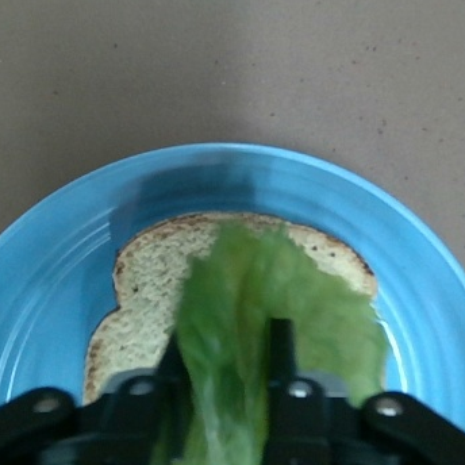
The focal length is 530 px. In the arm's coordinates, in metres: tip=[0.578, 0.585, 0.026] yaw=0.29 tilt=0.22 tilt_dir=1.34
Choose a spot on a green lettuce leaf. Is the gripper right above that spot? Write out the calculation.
Green lettuce leaf: at (269, 296)
Where the gripper would land: (237, 351)
Gap right in the image ≈ 0.010 m
Gap up in the image ≈ 0.018 m
Image right, in the arm's axes = (cos(yaw), sin(yaw)) = (cos(0.29), sin(0.29)) = (0.958, 0.286)
Image up, in the arm's axes = (-sin(yaw), cos(yaw)) = (-0.286, 0.958)
Move = gap right × image right + gap up × image up = 0.010 × (0.958, 0.286) + 0.018 × (-0.286, 0.958) = (0.004, 0.020) m
Goal = tip + move = (0.578, 0.585) + (0.004, 0.020) = (0.582, 0.605) m
Distance to move = √(0.004² + 0.020²) = 0.02040 m
Lined up (within 0.02 m)? 0.02040 ≥ 0.02, so no
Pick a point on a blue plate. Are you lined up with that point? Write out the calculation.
Blue plate: at (14, 296)
Where the gripper would land: (237, 351)
Gap right in the image ≈ -0.072 m
Gap up in the image ≈ 0.017 m
Image right, in the arm's axes = (cos(yaw), sin(yaw)) = (cos(0.29), sin(0.29)) = (0.958, 0.286)
Image up, in the arm's axes = (-sin(yaw), cos(yaw)) = (-0.286, 0.958)
Move = gap right × image right + gap up × image up = -0.072 × (0.958, 0.286) + 0.017 × (-0.286, 0.958) = (-0.074, -0.004) m
Goal = tip + move = (0.578, 0.585) + (-0.074, -0.004) = (0.504, 0.581) m
Distance to move = √((-0.074)² + (-0.004)²) = 0.074 m
Lined up (within 0.02 m)? 0.074 ≥ 0.02, so no
